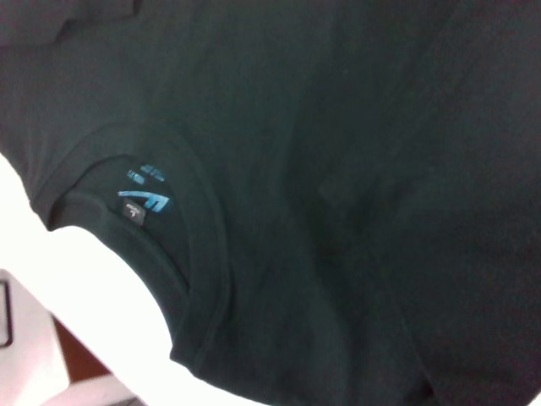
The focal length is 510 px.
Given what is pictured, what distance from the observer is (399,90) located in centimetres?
24.9

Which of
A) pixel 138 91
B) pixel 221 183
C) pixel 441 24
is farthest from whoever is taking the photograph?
pixel 138 91

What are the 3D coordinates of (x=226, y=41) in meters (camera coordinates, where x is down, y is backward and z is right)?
(-0.096, -0.304, -0.029)

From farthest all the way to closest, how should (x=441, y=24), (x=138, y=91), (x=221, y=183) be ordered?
1. (x=138, y=91)
2. (x=221, y=183)
3. (x=441, y=24)

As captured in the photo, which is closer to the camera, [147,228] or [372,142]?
[372,142]

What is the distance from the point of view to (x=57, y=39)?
0.403 m

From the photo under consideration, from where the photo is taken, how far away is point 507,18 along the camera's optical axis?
221 mm

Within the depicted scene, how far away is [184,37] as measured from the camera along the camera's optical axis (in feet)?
1.063

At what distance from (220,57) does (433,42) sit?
0.126 meters

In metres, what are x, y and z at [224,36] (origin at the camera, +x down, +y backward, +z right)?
(-0.100, -0.305, -0.030)

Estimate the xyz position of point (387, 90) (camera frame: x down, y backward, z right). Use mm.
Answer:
(-56, -252, 55)

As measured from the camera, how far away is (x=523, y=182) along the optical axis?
220 millimetres

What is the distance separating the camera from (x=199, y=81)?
0.316 metres

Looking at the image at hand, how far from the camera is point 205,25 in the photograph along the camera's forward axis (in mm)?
314

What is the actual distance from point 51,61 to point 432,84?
300mm

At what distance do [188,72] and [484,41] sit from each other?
17.4cm

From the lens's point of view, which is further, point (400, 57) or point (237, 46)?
point (237, 46)

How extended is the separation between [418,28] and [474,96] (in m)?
0.043

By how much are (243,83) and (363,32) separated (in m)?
0.076

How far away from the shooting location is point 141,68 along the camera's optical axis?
34.7 centimetres

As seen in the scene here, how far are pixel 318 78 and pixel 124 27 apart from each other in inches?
6.60

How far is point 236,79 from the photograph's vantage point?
0.299 meters

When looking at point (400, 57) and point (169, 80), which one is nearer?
point (400, 57)
